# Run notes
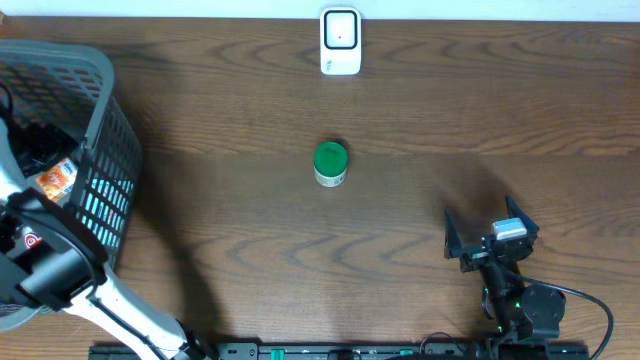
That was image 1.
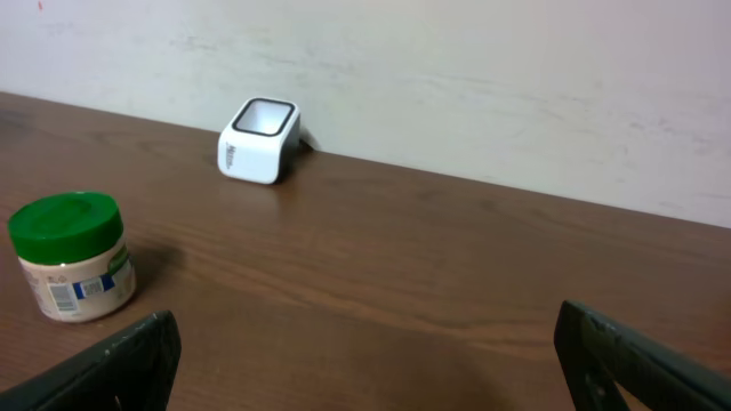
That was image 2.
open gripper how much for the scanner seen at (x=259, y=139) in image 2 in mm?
110 mm
